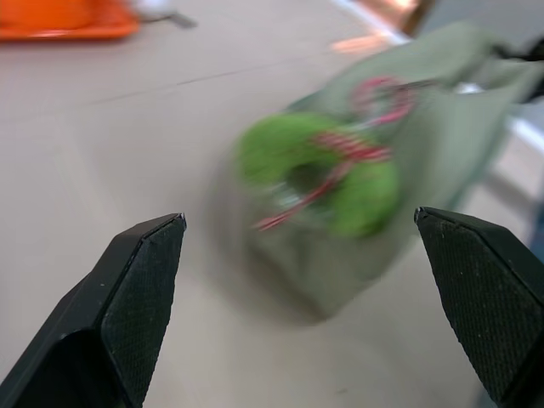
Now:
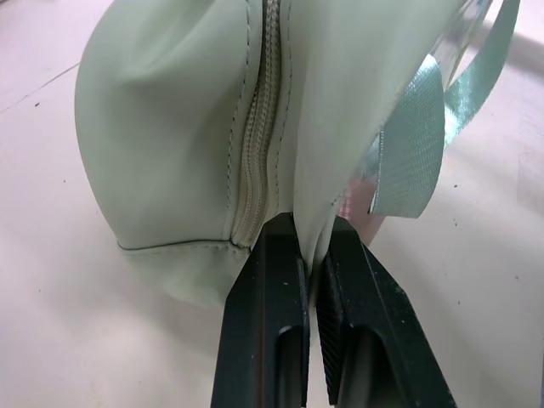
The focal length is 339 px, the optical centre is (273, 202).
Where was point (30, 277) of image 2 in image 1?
[149, 197]
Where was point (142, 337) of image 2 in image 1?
[215, 261]
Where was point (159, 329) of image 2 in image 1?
[228, 261]
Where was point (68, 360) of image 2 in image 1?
hidden
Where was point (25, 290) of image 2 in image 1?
[144, 204]
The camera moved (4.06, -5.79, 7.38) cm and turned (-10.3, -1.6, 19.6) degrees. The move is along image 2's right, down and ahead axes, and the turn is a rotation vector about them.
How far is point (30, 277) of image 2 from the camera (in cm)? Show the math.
Match in image 1: (149, 197)
Lens distortion: small
With the camera's turn undone = (149, 197) rotated by (10.3, 1.6, -19.6) degrees = (154, 177)
Disparity in x = 154 - 30 = 124 px
Pixels from centre = 154 - 273 = -119 px
Depth = (focal length × move right - pixels from centre × move ahead) / disparity = (339 × 4.06 - (-119) × 7.38) / 124 = (1376.34 - (-878.22)) / 124 = 2254.56 / 124 = 18.2 cm
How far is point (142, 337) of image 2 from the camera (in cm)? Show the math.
Match in image 1: (215, 261)
Lens distortion: small
With the camera's turn undone = (215, 261) rotated by (10.3, 1.6, -19.6) degrees = (238, 215)
Disparity in y = 215 - 337 = -122 px
Pixels from centre = 215 - 202 = 13 px
Depth = (focal length × move down - pixels from centre × move ahead) / disparity = (339 × (-5.79) - 13 × 7.38) / (-122) = (-1962.81 - 95.94) / (-122) = -2058.75 / (-122) = 16.9 cm
